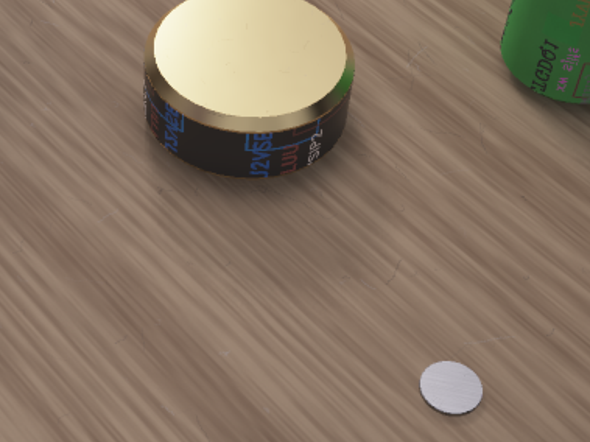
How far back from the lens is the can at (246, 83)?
0.518 m
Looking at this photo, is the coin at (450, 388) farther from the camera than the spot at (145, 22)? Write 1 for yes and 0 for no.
0
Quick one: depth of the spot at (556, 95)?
0.568 m
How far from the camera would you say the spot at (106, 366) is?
0.468 m
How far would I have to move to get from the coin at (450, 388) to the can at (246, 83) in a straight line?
0.141 m
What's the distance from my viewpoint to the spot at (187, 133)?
0.516 m
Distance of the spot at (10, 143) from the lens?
0.534 m
